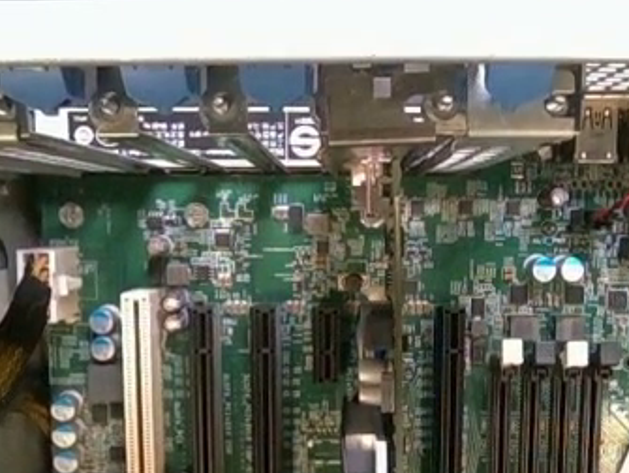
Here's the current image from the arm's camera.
[request] Please give distance of the spot at (541,190) from the spot at (214,36). I need it in centimetres. Return JSON.
[reply] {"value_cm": 17.4}
[request] Is the spot at (543,192) at a shallower depth than the spot at (429,92)? Return JSON.
[reply] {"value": false}
[request] Of the two, the spot at (355,104) and the spot at (119,331), which one is farther back? Return JSON.
[reply] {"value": "spot at (119,331)"}
[request] Tell me the distance between the spot at (119,284) and the spot at (355,104). I need it in centimetres. Return JSON.
[reply] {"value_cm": 14.0}
